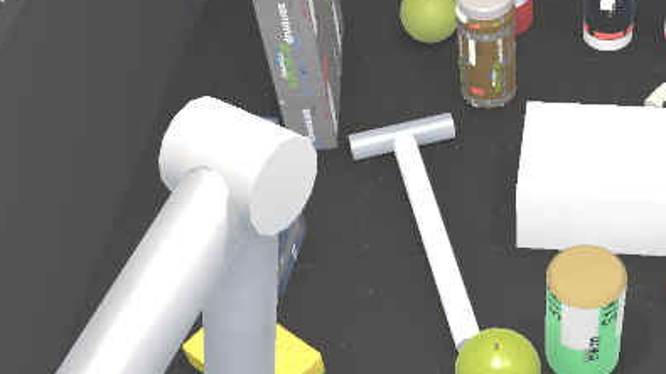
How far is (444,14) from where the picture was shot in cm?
122.9

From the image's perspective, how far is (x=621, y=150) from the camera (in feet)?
3.315

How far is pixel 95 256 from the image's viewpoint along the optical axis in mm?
1206

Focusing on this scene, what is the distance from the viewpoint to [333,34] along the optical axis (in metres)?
1.210

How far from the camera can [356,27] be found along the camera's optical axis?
130.8 centimetres

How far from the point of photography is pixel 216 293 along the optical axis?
581mm

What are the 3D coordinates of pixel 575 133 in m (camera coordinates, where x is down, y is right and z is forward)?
(-0.052, 0.232, 1.033)

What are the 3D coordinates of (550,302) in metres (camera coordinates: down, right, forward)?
(0.095, 0.179, 0.882)

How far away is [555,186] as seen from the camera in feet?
3.257

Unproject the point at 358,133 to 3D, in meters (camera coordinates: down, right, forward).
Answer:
(-0.055, 0.027, 1.154)

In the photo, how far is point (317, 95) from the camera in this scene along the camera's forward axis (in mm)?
1123

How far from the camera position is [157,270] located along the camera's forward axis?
50.8 centimetres
